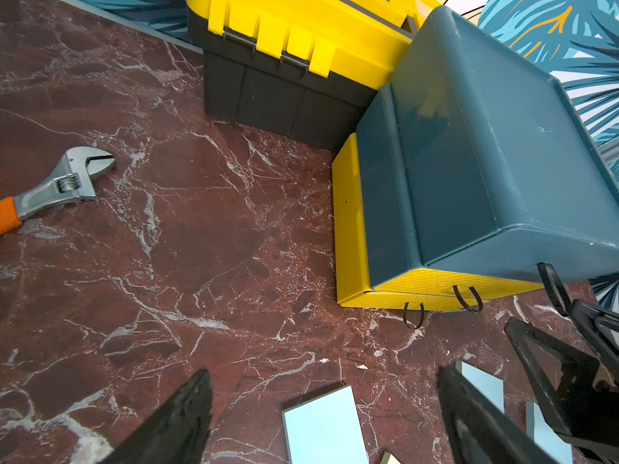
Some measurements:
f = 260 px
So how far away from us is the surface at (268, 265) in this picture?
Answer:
The camera is 314 mm from the surface at (268, 265).
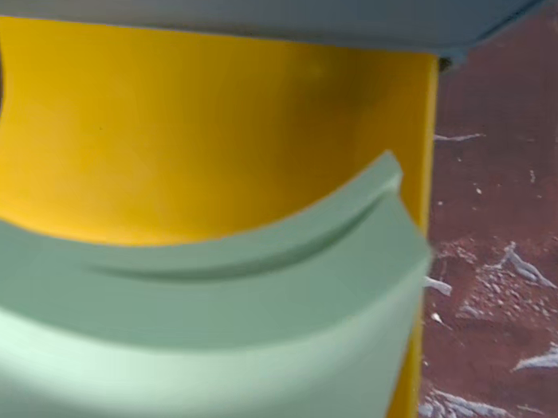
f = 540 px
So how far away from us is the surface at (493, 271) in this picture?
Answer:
The camera is 271 mm from the surface at (493, 271).
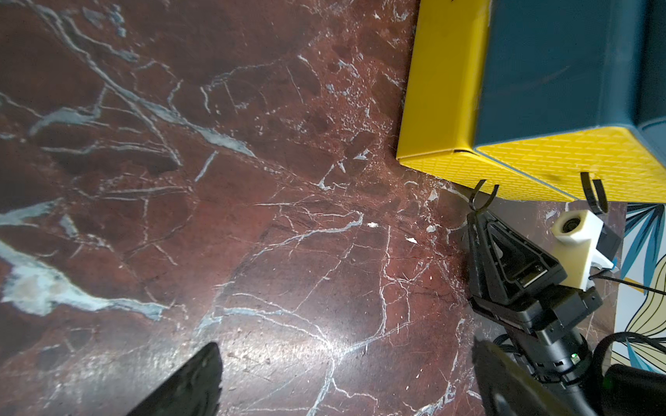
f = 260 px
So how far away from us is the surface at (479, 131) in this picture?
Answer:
The camera is 158 mm from the surface at (479, 131).
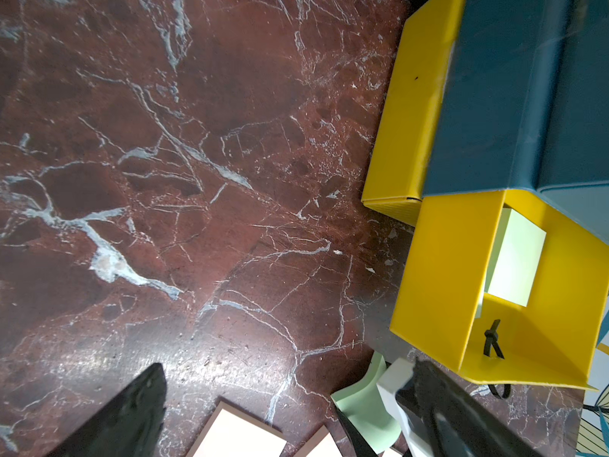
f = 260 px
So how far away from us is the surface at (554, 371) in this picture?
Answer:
The camera is 240 mm from the surface at (554, 371).
